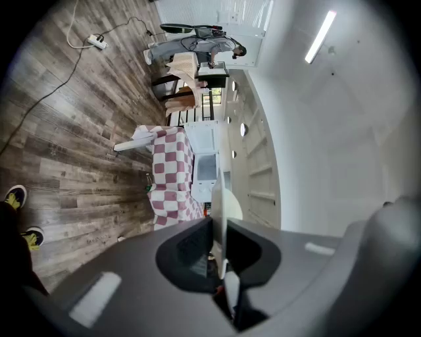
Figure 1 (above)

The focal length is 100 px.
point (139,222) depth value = 1.02 m
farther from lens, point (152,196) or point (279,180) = Point (279,180)
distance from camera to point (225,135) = 6.34 m
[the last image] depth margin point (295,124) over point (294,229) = 0.33 m
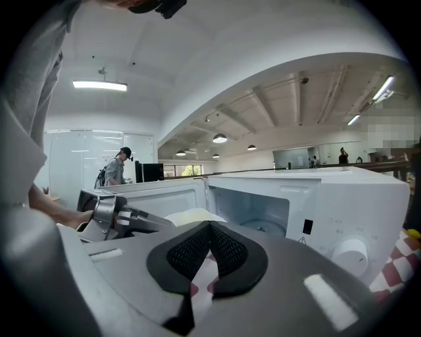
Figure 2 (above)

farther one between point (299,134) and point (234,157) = Point (234,157)
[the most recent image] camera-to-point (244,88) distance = 1.13 m
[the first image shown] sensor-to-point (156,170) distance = 0.65 m
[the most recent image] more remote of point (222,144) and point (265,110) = Point (222,144)
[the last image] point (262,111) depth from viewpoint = 3.72 m
